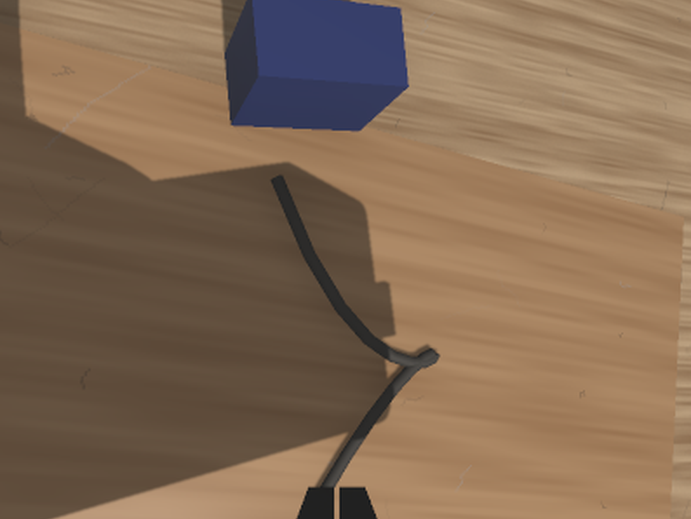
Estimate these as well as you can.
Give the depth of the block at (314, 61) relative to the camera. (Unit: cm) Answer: 16.4 centimetres
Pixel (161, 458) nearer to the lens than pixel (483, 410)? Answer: yes
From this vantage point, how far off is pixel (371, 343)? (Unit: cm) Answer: 18.9 centimetres
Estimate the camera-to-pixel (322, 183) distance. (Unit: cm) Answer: 19.6 centimetres
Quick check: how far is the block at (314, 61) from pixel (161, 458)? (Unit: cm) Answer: 11.3 centimetres
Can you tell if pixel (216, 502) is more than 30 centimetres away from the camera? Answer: no
